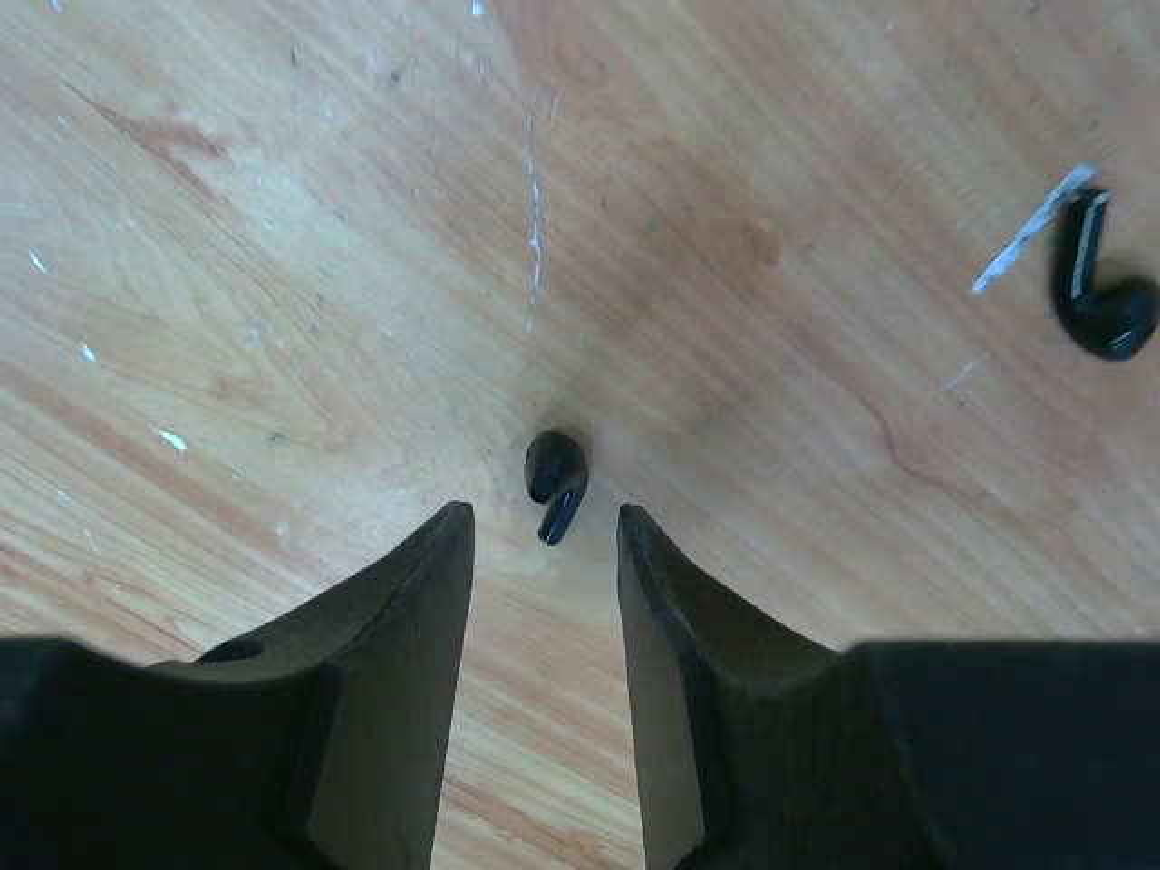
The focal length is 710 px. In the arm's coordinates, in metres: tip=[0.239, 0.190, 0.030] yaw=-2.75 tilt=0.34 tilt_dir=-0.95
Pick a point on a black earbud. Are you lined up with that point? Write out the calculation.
Black earbud: pixel (553, 463)
Going straight down, the gripper lands at: (547, 506)
Offset right in the picture: about 0.000 m
Offset up in the picture: about 0.009 m
Picture right, in the arm's axes = (cos(yaw), sin(yaw)) = (cos(-2.75), sin(-2.75)) = (-0.924, -0.382)
Picture up, in the arm's axes = (-sin(yaw), cos(yaw)) = (0.382, -0.924)
Move = offset right * picture right + offset up * picture up = 0.000 * (-0.924, -0.382) + 0.009 * (0.382, -0.924) = (0.003, -0.008) m
Target = tip + move = (0.239, 0.190) + (0.003, -0.008) = (0.242, 0.182) m
Length of the move = sqrt(0.003^2 + (-0.008)^2) = 0.009 m
Lined up (within 0.02 m)? 0.009 < 0.02, so yes
